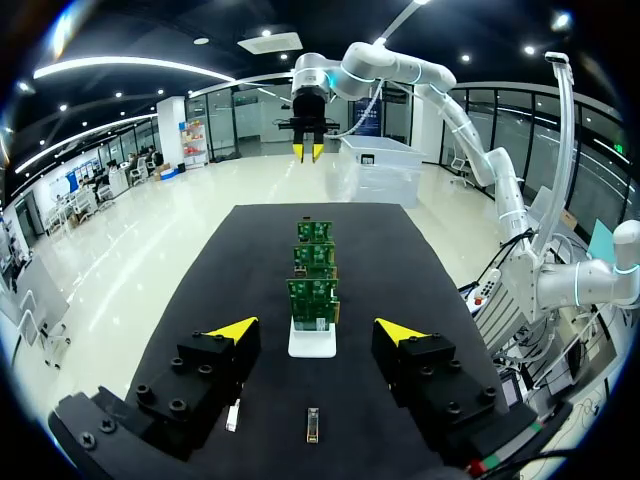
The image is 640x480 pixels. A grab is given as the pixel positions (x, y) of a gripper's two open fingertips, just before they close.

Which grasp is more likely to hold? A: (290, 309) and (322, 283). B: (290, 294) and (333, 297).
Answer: A

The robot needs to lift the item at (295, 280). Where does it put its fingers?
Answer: [[284, 297], [341, 293]]

